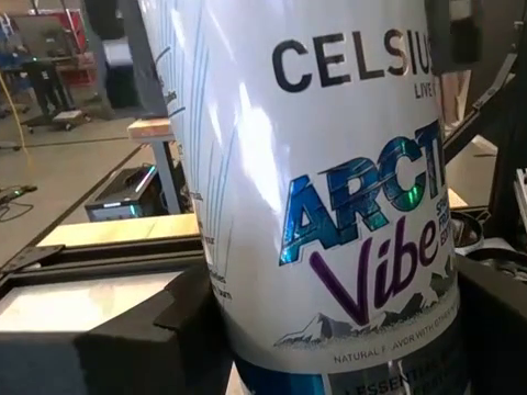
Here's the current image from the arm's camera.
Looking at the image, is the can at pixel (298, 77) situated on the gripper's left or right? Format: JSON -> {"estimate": "left"}
